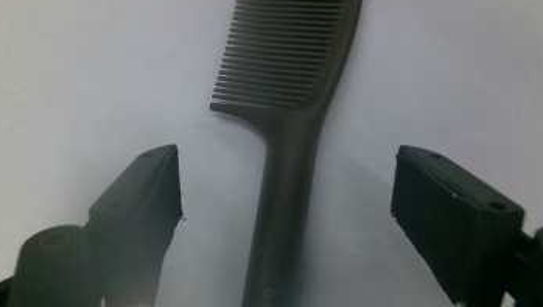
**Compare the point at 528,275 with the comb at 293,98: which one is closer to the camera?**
point at 528,275

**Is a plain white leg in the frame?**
no

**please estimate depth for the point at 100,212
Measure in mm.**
65

